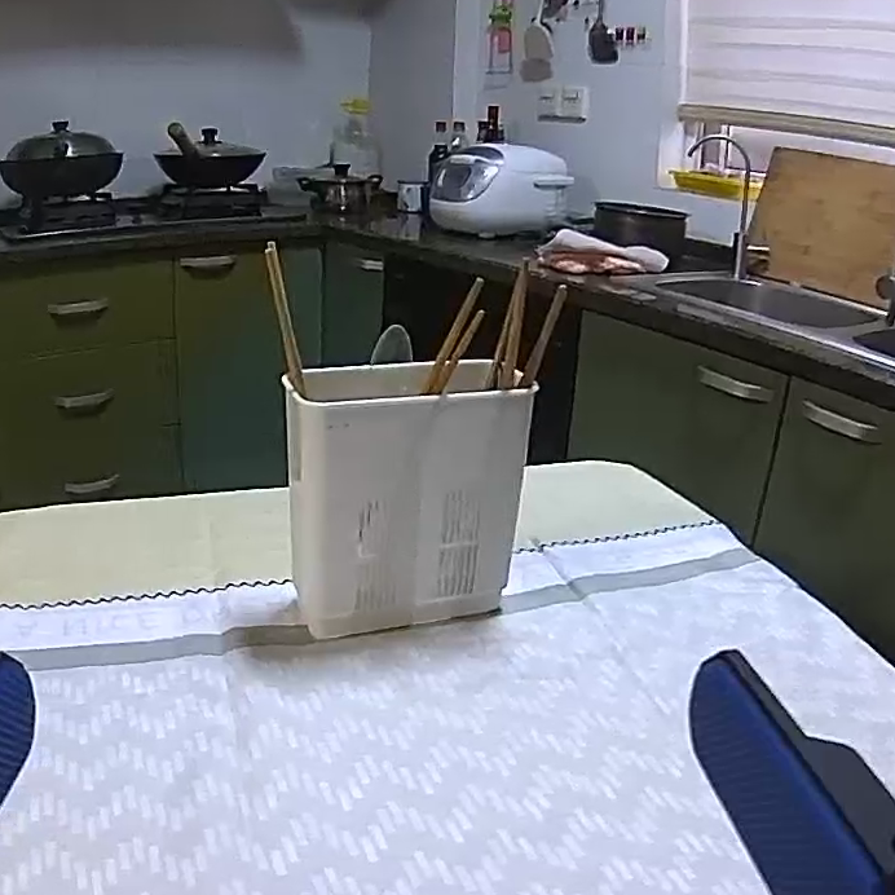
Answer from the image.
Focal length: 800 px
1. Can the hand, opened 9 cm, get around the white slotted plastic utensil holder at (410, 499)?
No.
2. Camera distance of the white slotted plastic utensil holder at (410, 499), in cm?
Approx. 46.4 cm.
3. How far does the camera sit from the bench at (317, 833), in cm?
Approx. 34.2 cm.
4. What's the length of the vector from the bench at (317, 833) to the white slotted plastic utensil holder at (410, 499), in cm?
Approx. 20.0 cm.
